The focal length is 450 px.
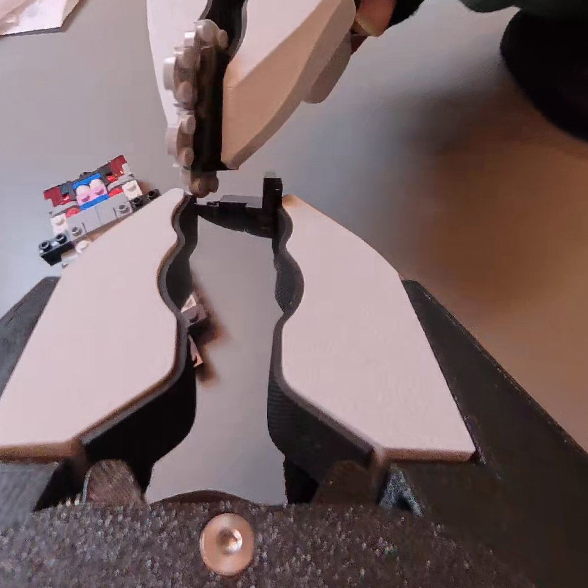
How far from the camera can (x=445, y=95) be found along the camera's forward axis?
0.866 feet

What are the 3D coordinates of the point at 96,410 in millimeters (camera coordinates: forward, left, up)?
(66, 30, -17)

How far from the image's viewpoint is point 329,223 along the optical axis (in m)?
0.11

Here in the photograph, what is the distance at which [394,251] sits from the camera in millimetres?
218

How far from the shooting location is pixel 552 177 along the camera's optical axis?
0.23 metres

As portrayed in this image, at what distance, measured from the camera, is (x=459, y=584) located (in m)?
0.05

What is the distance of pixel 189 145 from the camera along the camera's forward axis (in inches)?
4.40

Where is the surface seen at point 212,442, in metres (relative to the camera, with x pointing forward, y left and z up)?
(0.183, 0.034, -0.056)

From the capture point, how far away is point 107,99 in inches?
11.28

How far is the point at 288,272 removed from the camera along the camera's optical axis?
0.10 m

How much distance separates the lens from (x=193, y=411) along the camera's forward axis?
8.1 centimetres
